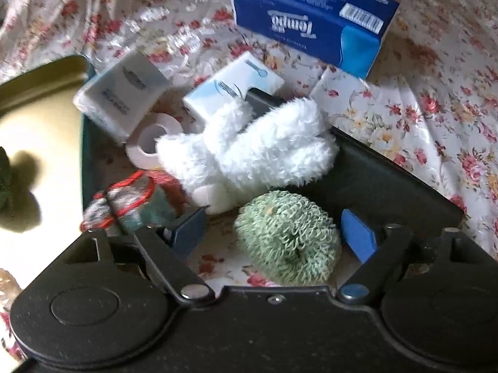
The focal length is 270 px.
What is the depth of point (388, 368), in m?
0.036
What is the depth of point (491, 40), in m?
0.405
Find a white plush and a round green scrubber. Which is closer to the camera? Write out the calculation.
White plush: pixel (224, 166), depth ≈ 15.8 cm
Round green scrubber: pixel (288, 237), depth ≈ 13.3 cm
Comparison: 13.3 < 15.8
Closer: round green scrubber
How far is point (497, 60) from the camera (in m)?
0.344
